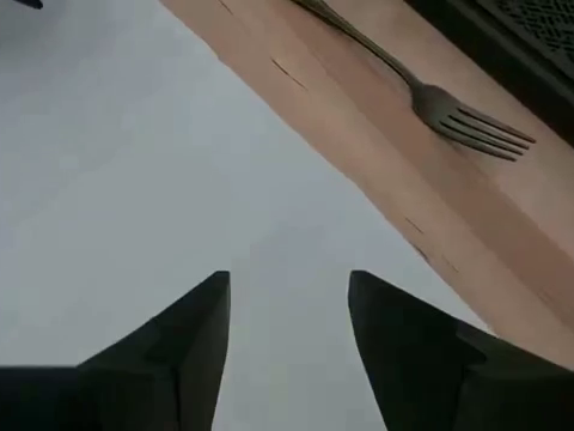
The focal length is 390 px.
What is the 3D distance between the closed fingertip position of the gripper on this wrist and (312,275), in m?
0.096

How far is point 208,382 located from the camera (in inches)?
2.98

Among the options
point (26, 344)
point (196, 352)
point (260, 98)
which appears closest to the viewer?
point (196, 352)

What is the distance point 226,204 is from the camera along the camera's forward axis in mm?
215

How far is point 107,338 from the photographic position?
0.189m

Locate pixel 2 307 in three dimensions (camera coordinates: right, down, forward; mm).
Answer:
(-150, 48, 191)

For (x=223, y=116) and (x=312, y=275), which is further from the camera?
(x=223, y=116)

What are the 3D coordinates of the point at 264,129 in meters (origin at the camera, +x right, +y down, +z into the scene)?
(-0.014, -0.051, 0.231)

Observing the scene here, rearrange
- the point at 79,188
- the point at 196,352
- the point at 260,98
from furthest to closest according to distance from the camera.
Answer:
the point at 260,98, the point at 79,188, the point at 196,352

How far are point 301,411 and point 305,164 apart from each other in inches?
5.04

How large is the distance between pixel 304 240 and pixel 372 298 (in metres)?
0.121

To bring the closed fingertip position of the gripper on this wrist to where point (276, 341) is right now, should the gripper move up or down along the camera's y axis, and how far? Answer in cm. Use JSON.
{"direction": "down", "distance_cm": 4.3}

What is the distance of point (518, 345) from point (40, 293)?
0.799ft

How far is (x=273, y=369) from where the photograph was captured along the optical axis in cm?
18.8

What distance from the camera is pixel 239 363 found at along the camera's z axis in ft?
0.617

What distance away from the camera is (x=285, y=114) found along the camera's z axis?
23.6 centimetres

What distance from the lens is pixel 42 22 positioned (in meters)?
0.253

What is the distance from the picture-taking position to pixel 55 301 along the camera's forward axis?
19.3 cm

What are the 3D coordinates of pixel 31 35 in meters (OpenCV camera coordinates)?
(-0.174, -0.123, 0.249)

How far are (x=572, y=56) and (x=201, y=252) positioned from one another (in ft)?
1.848

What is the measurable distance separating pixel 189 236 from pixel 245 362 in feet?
0.235

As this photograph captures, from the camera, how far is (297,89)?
24.2 centimetres

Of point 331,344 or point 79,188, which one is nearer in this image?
point 331,344

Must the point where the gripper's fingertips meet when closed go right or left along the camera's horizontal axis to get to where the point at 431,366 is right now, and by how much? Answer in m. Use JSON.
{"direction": "right", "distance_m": 0.024}

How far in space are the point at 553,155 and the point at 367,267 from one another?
0.413 ft

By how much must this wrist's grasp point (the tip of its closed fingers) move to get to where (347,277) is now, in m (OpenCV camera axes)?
(0.030, 0.013, 0.095)

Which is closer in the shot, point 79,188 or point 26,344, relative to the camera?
point 26,344
